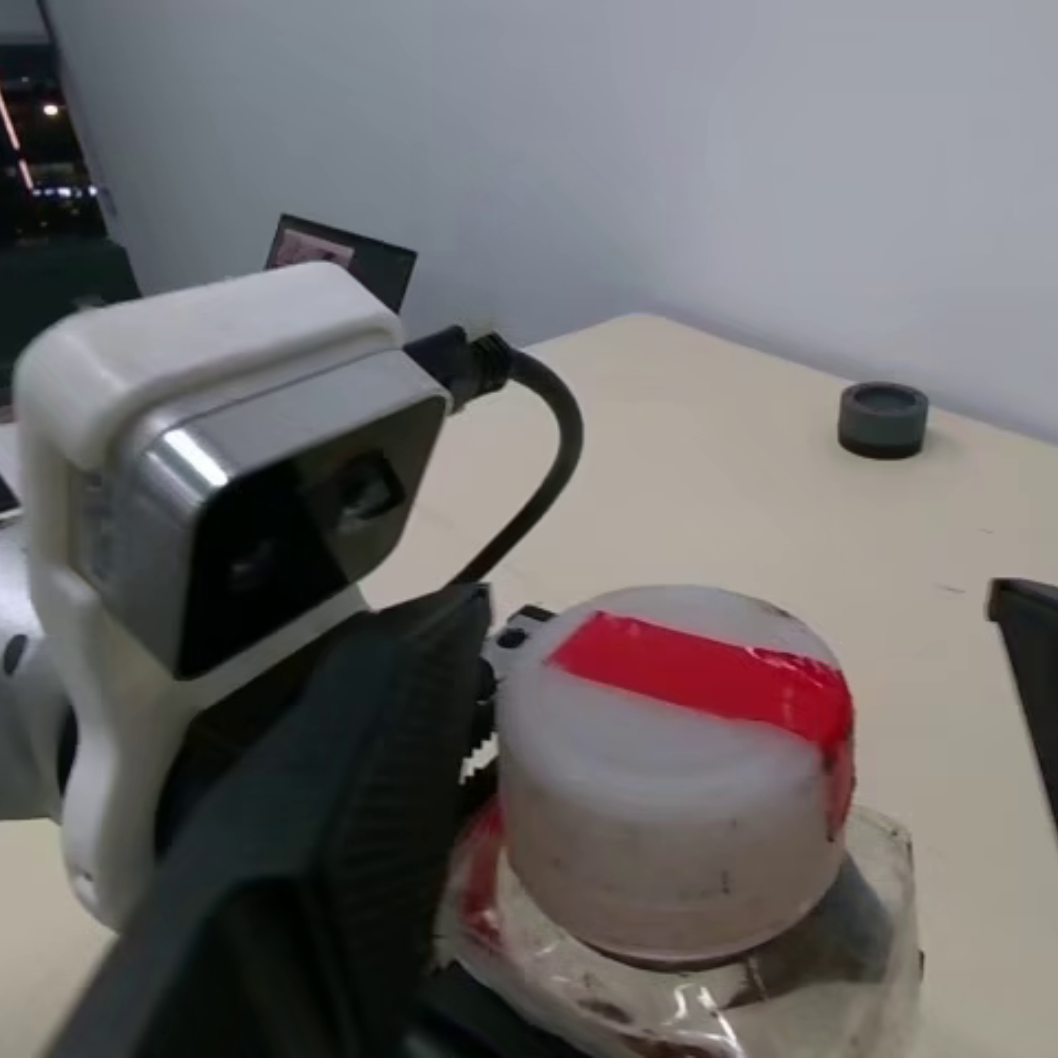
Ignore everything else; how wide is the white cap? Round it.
About 4 cm
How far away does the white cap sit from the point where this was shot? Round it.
About 9 cm
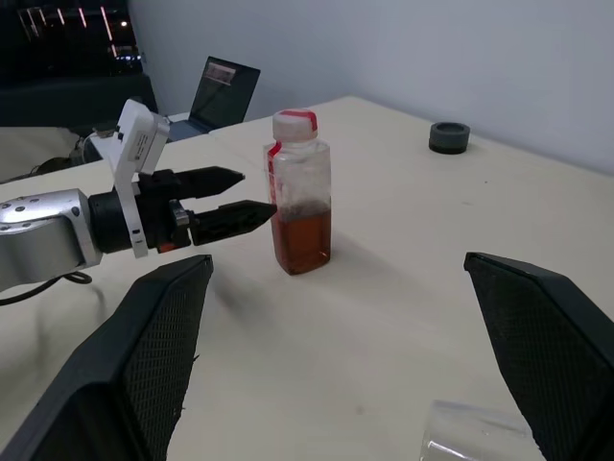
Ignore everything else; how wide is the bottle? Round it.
About 6 cm
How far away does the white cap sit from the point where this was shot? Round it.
About 30 cm
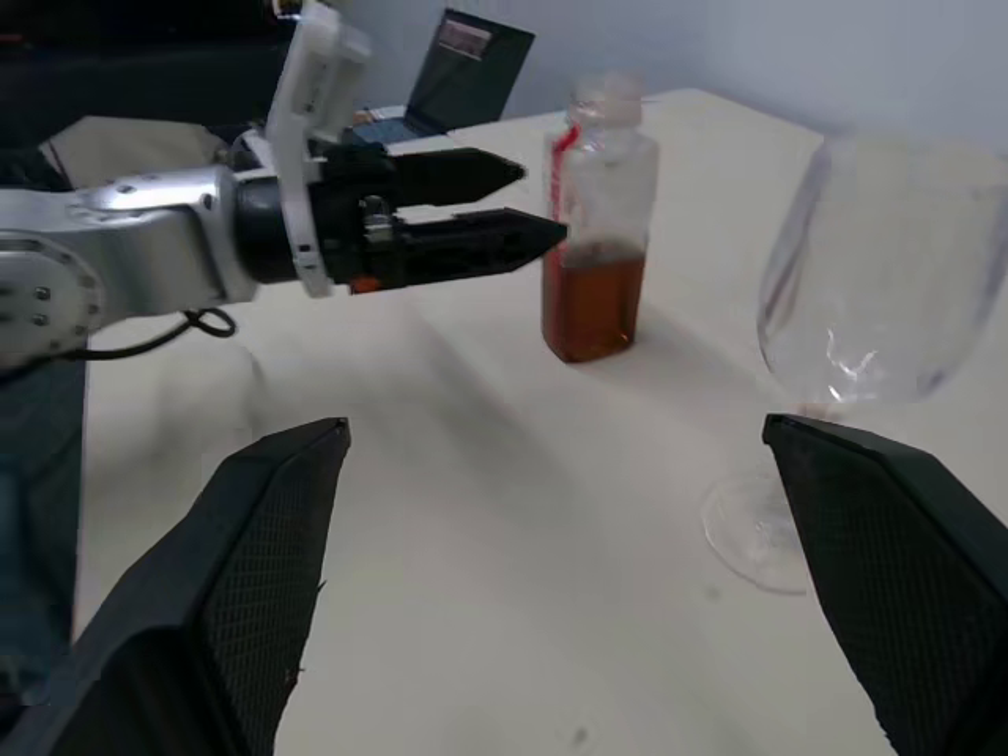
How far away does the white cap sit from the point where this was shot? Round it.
About 30 cm
